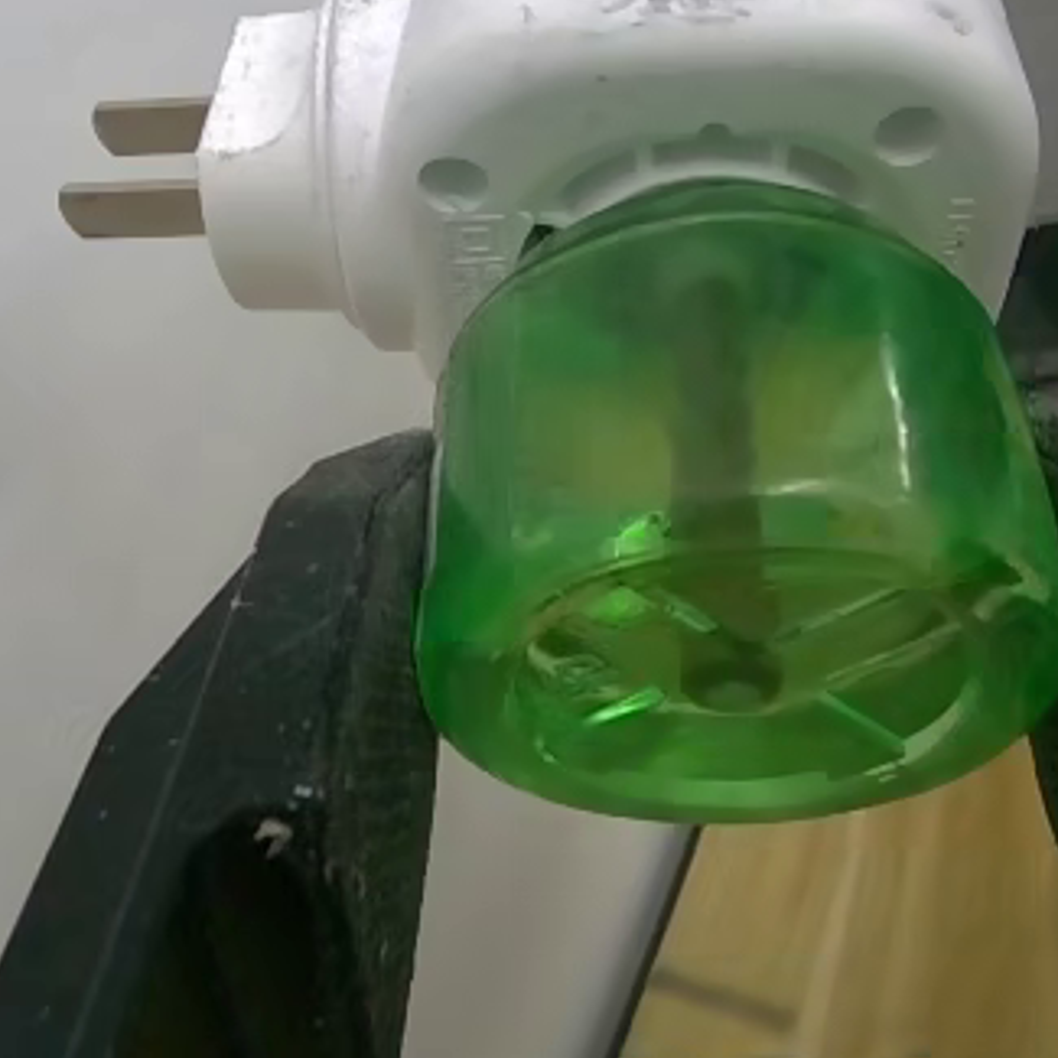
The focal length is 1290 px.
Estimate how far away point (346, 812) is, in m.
0.064
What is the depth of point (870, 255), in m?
0.080
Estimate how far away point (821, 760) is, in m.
0.083
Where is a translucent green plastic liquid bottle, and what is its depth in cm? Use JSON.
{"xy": [753, 577], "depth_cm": 7.1}
